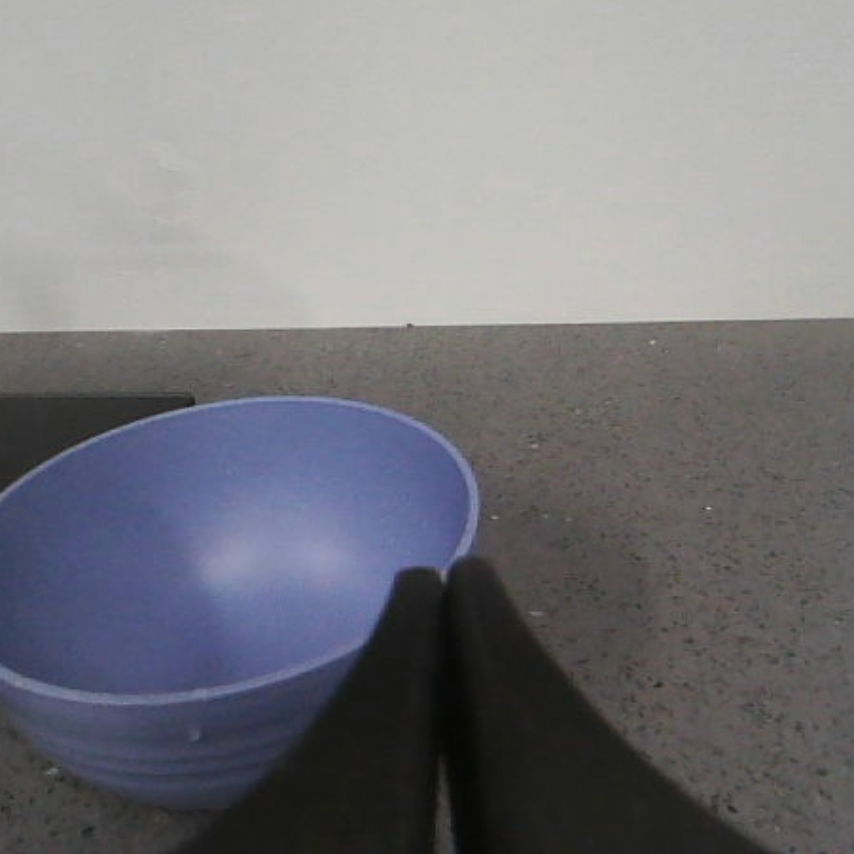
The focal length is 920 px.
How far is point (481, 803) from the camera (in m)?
0.068
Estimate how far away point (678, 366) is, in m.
0.505
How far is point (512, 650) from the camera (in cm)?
9.0
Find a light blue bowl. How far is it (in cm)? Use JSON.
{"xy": [205, 589], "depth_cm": 32.9}
